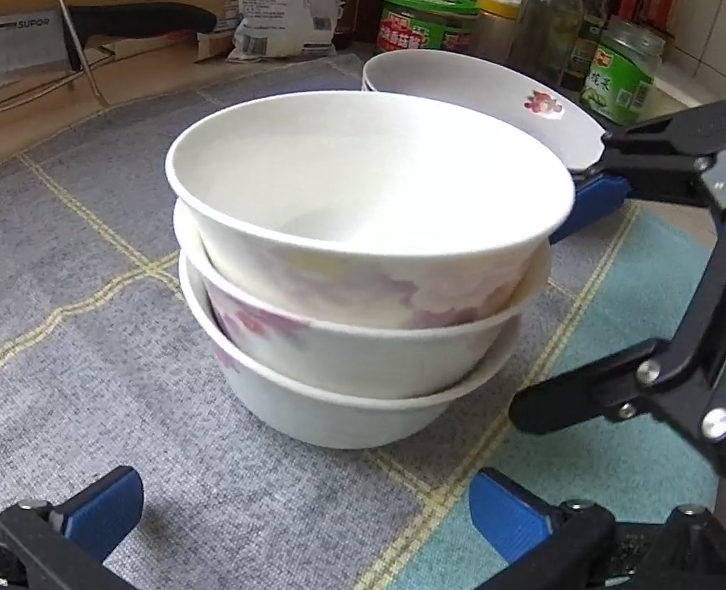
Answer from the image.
Between pixel x=583, y=125 and pixel x=112, y=368, which is nearer the lens?
pixel x=112, y=368
i need the depth for pixel x=571, y=146
Measure in cm. Digits only.
35.5
Looking at this photo, what's the depth of pixel x=201, y=115? Measure in cm. Digits only.
34.0
Can you see whether pixel x=685, y=397 or pixel x=702, y=160 is farther from the camera?
pixel x=702, y=160
Pixel x=18, y=325 is how far from the camera? Measure in cm. Digits only.
17.9
